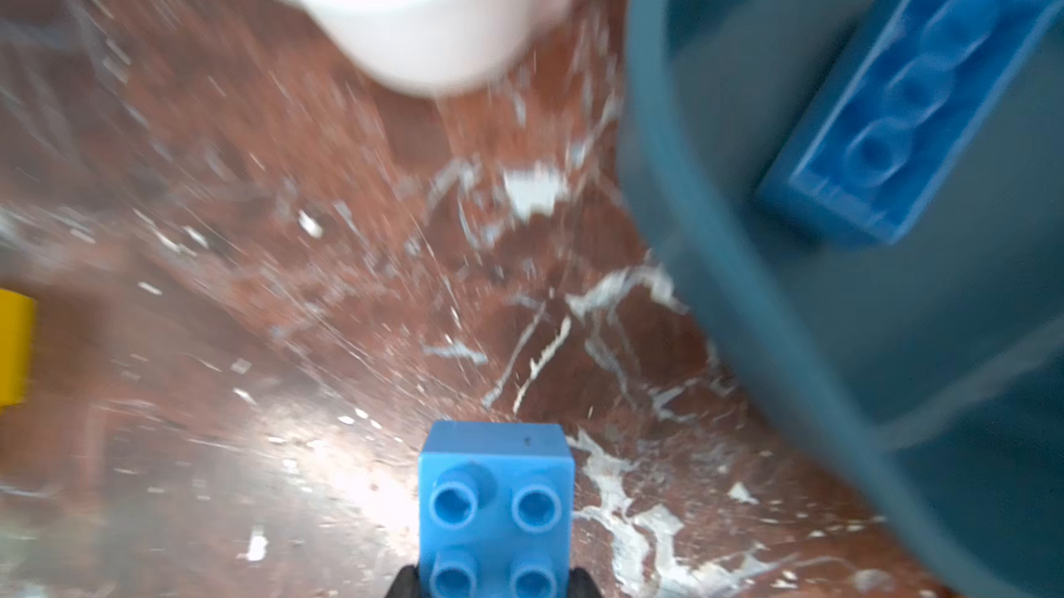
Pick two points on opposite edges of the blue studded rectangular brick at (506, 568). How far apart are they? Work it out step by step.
Physical size: about 3.0 cm
Opposite edges: (420, 568), (568, 568)
Apparent size = 568 - 420 = 148 px
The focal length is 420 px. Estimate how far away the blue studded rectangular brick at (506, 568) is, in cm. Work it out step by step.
Distance from the camera = focal length * physical size / apparent size = 420 * 3.0 / 148 = 8.5 cm
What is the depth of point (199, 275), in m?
0.149
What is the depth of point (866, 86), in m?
0.107
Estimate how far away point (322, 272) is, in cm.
14.6
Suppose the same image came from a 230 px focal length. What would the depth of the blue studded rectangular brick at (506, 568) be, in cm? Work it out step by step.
Distance from the camera = focal length * physical size / apparent size = 230 * 3.0 / 148 = 4.7 cm
